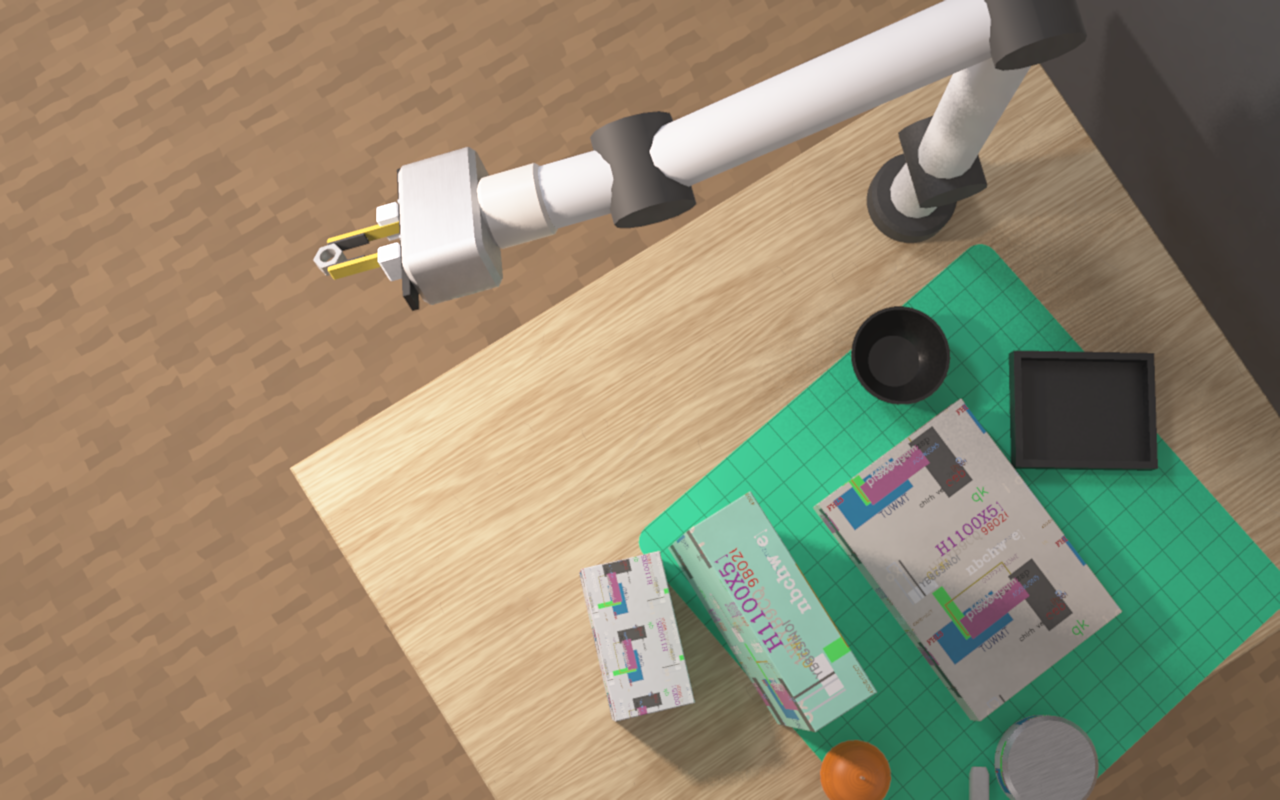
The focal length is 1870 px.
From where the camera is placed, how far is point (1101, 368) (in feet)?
5.604

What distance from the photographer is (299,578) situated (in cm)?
237.2

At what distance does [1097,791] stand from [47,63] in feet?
5.437

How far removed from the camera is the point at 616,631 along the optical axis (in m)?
1.578

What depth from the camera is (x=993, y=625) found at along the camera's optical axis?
1636mm

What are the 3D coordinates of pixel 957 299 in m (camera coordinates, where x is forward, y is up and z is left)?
(1.713, 0.092, -0.291)

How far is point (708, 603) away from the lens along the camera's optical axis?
63.56 inches

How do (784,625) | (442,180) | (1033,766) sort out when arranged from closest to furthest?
(442,180), (784,625), (1033,766)

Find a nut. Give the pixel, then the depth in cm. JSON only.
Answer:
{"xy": [326, 255], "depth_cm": 135.0}

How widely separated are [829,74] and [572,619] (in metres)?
0.619

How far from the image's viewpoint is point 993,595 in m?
1.640

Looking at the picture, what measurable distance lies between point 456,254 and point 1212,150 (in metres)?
0.887

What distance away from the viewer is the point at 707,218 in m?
1.710

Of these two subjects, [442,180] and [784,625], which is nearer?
[442,180]

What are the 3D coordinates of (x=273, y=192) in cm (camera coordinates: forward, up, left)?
(244.2, 27.1, 47.9)

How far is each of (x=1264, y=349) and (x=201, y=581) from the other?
1307 millimetres

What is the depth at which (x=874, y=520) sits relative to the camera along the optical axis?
1643 millimetres

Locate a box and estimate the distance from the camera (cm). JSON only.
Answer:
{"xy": [771, 617], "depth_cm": 144.1}

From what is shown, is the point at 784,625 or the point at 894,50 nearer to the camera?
the point at 894,50
